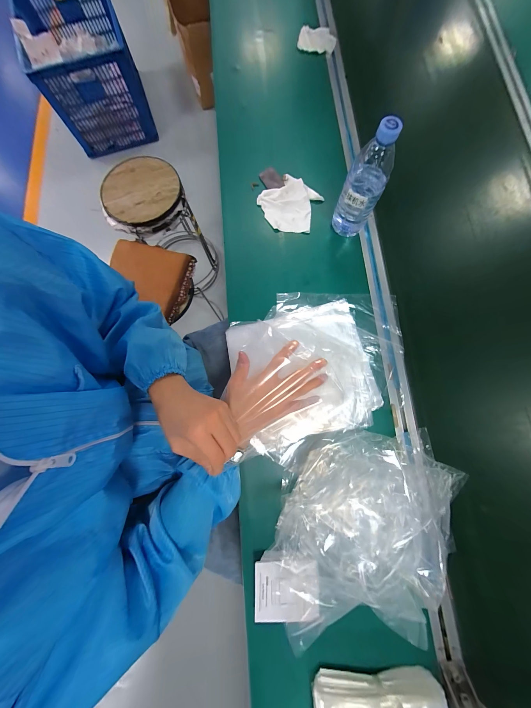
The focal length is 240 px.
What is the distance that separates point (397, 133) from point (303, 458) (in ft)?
1.72

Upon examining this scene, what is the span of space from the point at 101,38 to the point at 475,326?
2517mm

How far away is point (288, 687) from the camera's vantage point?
1.211ft

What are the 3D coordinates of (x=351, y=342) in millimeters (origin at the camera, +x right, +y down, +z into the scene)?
(170, -22, 466)

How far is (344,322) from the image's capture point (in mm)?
471

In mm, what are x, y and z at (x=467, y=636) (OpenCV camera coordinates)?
(517, 721, 601)

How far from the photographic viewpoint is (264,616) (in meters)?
0.36

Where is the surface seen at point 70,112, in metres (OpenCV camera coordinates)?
(-0.999, -1.237, 1.206)

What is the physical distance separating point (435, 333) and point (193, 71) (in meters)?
1.98

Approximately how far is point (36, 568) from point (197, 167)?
1.71 m

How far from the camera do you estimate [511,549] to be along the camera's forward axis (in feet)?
2.27

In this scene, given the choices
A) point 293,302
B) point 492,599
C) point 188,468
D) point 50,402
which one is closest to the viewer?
point 50,402

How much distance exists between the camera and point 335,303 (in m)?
0.48

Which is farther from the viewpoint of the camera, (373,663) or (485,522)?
(485,522)

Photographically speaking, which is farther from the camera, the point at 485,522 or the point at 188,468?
the point at 485,522

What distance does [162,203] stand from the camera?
818 mm

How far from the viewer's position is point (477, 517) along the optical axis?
805 millimetres

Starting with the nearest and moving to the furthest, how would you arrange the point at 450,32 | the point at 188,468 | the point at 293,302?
the point at 188,468, the point at 293,302, the point at 450,32

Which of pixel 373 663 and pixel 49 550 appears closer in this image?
pixel 49 550

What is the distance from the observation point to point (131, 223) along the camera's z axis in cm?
81.4

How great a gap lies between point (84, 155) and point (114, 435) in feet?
6.47

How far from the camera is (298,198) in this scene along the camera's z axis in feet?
1.73

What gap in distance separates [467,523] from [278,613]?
0.83 m
